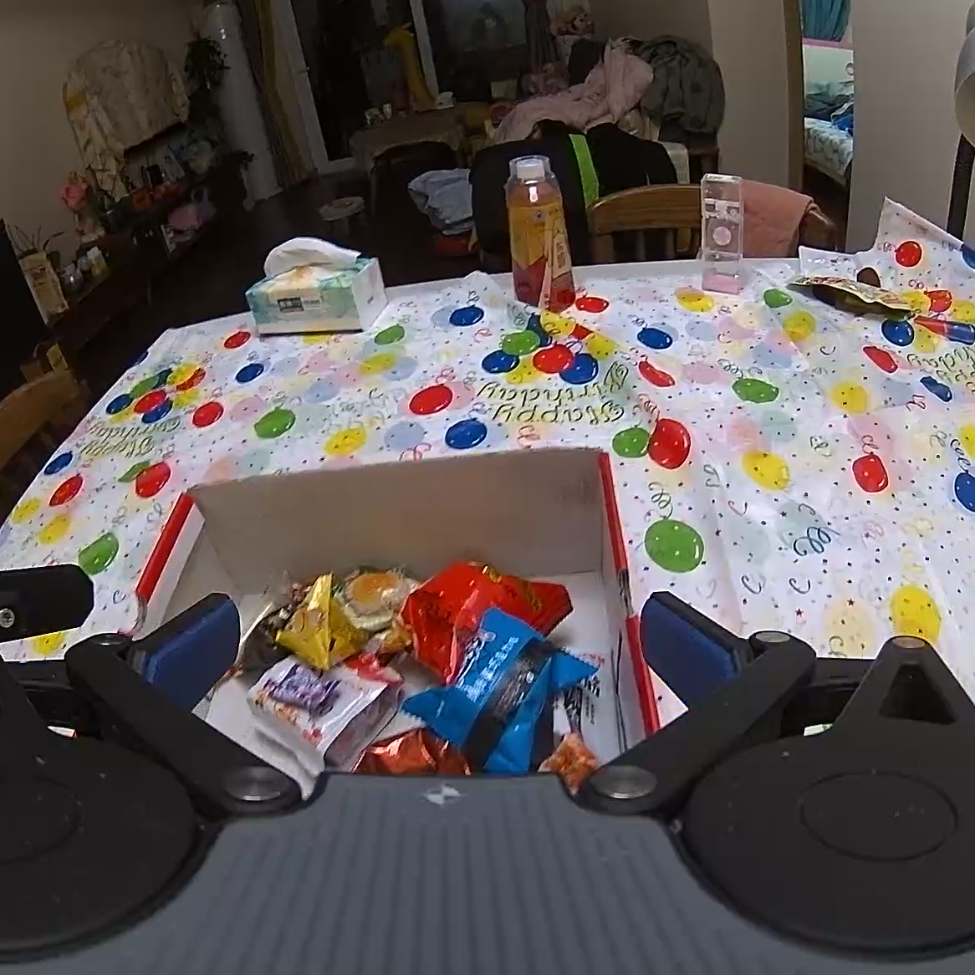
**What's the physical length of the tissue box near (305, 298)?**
178 mm.

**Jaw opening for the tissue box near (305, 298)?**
84 mm.

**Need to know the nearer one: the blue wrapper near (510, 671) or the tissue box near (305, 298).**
The blue wrapper.

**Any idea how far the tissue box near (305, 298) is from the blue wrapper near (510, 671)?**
590 mm.

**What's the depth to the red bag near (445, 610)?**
336 mm.

